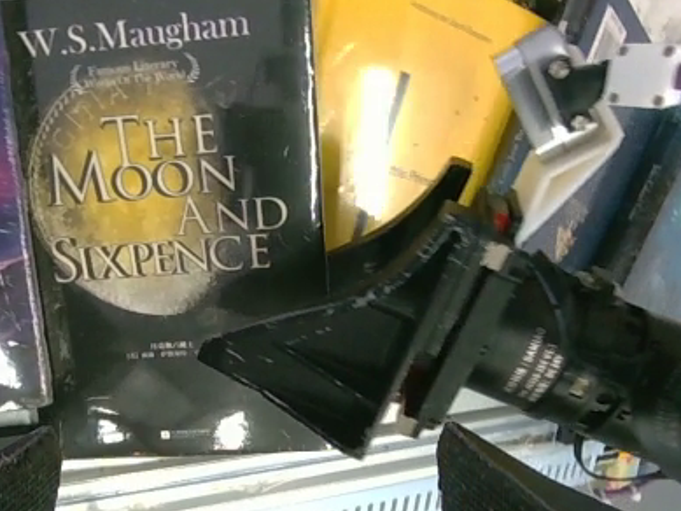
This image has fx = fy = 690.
1. Project the fingertip-to-barcode sticker @ 613,28 vector onto the approach axis: how long is it in centimetres?
Close to 29.7 centimeters.
2. how much to nudge the hand left or right for the barcode sticker @ 613,28
[centimetres]
Something like 20.4 centimeters right.
